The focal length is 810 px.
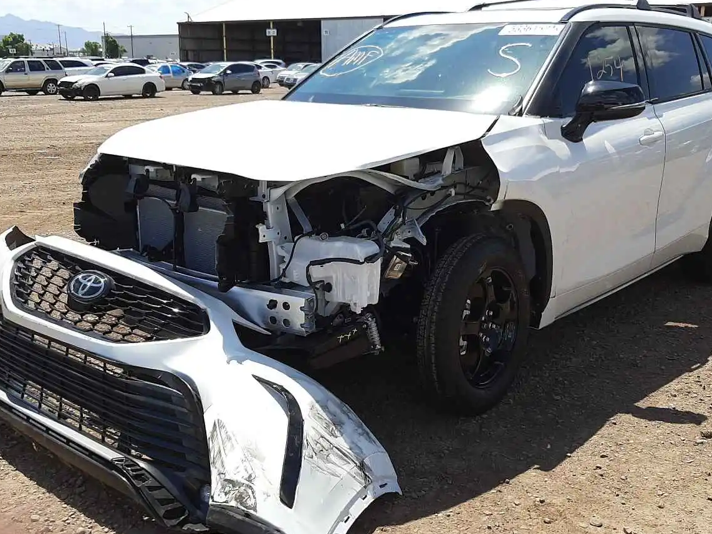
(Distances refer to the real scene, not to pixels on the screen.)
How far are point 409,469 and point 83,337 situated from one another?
1.48 metres

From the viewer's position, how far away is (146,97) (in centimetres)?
3286

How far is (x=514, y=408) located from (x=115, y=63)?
35.8 meters

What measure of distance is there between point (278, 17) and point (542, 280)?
5982 cm

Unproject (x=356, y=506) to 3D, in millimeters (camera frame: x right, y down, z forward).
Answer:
(2, 866, 2978)

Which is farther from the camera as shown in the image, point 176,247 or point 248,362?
point 176,247

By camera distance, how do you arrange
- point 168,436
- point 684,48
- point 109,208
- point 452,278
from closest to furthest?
1. point 168,436
2. point 452,278
3. point 109,208
4. point 684,48

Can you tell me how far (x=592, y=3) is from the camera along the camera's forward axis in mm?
5052

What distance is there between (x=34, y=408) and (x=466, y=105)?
2.54m

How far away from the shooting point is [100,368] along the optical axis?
326 centimetres

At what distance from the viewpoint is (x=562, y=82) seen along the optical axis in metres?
4.33

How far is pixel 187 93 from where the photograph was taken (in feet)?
124

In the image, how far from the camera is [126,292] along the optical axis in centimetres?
342

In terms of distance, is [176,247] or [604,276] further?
[604,276]

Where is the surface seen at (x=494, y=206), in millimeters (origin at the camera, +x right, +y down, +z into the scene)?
(661, -288, 3882)

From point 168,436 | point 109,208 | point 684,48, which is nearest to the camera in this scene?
point 168,436

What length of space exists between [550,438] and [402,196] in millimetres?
1350

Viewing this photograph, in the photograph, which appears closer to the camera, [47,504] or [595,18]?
[47,504]

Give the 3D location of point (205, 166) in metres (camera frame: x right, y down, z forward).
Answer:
(-0.63, -0.42, 3.39)

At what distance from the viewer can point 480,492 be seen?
3410mm

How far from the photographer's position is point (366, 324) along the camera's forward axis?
11.3 ft

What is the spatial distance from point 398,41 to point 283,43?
216 feet

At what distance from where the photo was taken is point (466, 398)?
384cm
